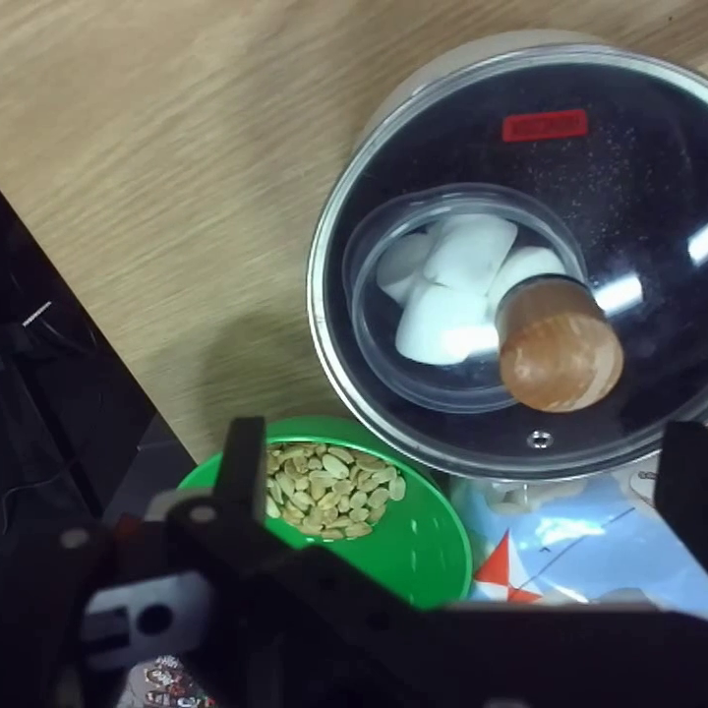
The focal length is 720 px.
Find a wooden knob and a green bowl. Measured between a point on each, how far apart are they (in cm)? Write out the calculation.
Wooden knob: pixel (560, 355), depth ≈ 20.3 cm
Green bowl: pixel (427, 539), depth ≈ 37.1 cm
Offset across the image ≈ 9.5 cm
Depth offset = 37.1 − 20.3 = 16.8 cm
Distance = √(offset across the image² + depth offset²) = √(9.5² + 16.8²) = 19.3 cm
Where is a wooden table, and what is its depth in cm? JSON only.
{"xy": [176, 177], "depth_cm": 33.7}
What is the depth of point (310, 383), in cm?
38.0
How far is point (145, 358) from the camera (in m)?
0.384
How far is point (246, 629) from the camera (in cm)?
9.7
